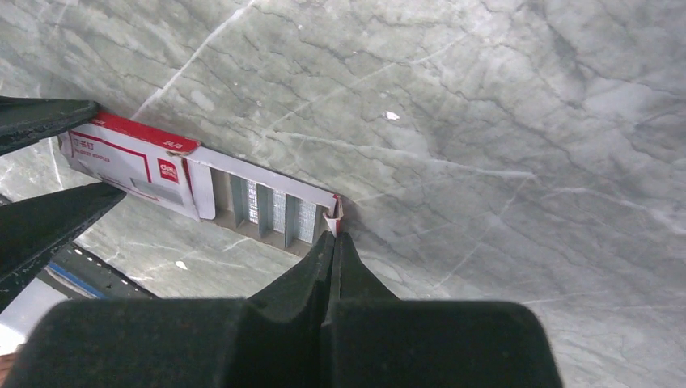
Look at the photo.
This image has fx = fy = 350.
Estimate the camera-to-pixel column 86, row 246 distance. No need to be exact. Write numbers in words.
two hundred sixty-three millimetres
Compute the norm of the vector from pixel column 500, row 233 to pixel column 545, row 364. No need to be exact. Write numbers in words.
one hundred millimetres
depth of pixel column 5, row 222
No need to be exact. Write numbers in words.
one hundred fifty-one millimetres
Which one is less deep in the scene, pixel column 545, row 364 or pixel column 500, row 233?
pixel column 545, row 364
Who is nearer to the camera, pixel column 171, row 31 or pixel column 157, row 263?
pixel column 171, row 31
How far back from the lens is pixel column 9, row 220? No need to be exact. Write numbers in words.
one hundred fifty-two millimetres
